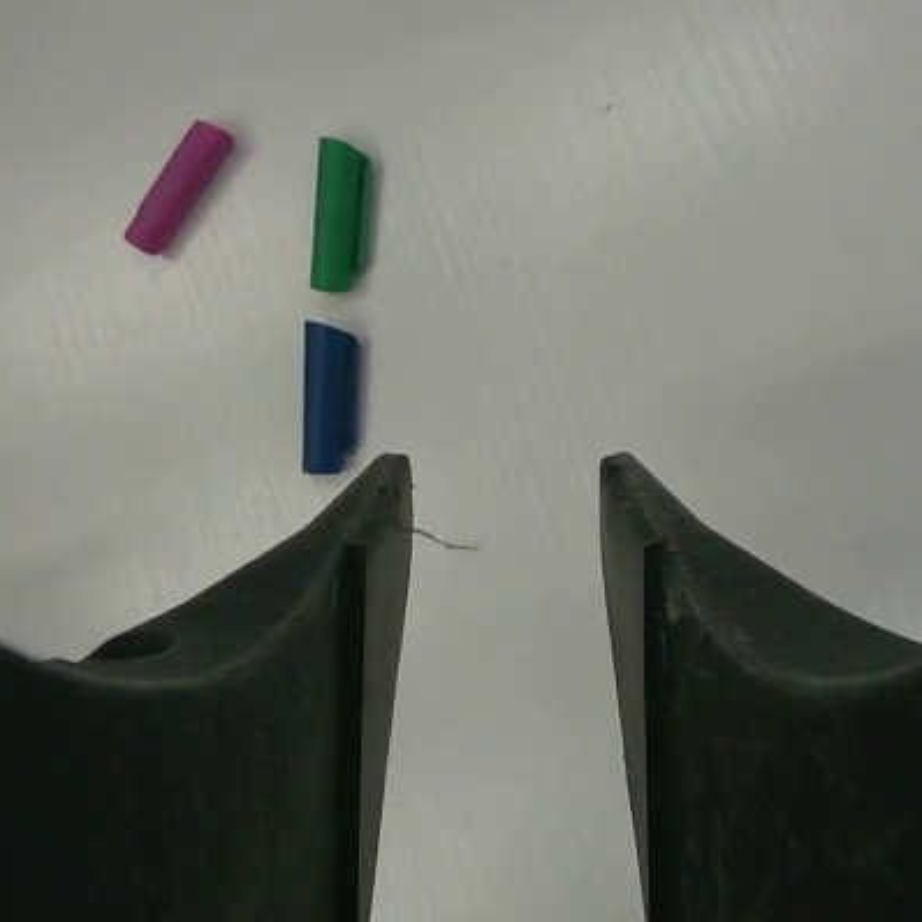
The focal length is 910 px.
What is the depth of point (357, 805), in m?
0.097
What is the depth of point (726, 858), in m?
0.071
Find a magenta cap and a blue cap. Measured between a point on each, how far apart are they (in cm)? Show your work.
Magenta cap: pixel (205, 147), depth ≈ 25.5 cm
Blue cap: pixel (334, 353), depth ≈ 24.6 cm
Gap across the image ≈ 7.0 cm
Depth gap = 25.5 − 24.6 = 0.9 cm
Distance = √(gap across the image² + depth gap²) = √(7.0² + 0.9²) = 7.1 cm
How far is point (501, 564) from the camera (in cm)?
24.3
